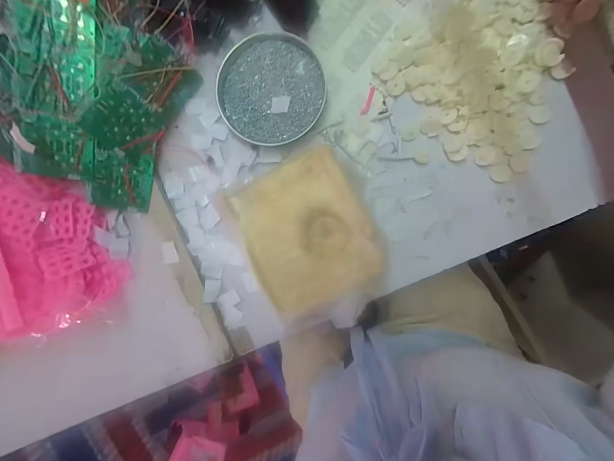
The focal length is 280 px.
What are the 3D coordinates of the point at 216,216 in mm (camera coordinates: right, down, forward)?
(-122, -18, 374)

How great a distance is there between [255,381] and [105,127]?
3.407 ft

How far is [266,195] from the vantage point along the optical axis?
34.4cm

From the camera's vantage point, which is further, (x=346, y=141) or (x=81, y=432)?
(x=81, y=432)

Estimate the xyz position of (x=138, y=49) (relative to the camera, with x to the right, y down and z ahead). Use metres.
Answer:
(-0.199, -0.214, 0.329)

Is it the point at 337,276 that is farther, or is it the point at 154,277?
the point at 154,277

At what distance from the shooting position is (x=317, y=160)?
0.337 metres

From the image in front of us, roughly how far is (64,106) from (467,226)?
50.8 cm

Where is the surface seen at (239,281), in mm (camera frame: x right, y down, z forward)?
(-93, 70, 382)

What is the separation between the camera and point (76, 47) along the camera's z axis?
1.042 ft

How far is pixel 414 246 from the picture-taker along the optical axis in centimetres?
36.0

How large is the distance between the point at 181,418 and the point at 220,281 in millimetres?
1037

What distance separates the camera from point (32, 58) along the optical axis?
11.98 inches

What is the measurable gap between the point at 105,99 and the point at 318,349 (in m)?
0.430

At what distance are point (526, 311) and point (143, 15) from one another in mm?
1070

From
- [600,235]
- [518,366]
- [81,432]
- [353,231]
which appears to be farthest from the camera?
[81,432]

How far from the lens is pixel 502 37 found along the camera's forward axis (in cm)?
32.8

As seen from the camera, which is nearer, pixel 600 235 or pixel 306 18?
pixel 306 18

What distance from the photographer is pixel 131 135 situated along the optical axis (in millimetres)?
347

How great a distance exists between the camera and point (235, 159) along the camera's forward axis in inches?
14.70

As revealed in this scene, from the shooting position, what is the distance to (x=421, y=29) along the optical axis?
1.114 ft

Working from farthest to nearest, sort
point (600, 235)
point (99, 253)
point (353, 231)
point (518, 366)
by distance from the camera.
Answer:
point (600, 235) > point (99, 253) > point (353, 231) > point (518, 366)

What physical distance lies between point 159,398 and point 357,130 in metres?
1.271
